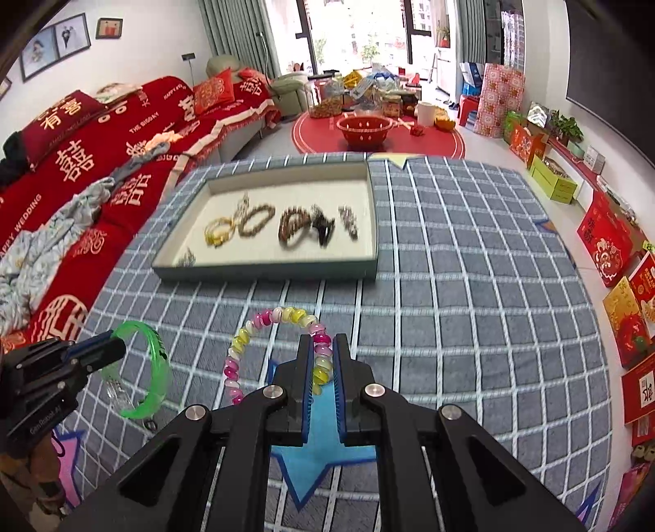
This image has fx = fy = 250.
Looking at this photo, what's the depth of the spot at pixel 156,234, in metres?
around 0.392 m
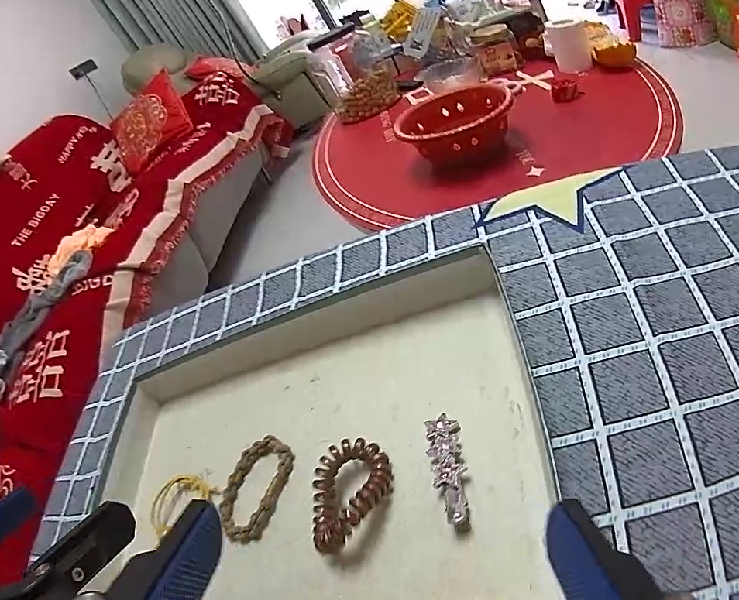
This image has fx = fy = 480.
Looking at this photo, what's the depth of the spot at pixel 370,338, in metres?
around 0.306 m
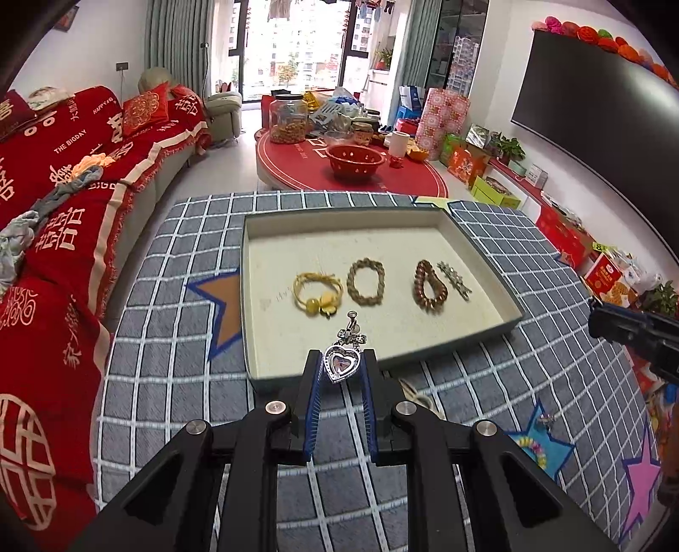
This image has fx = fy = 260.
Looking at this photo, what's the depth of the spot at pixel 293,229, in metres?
around 0.332 m
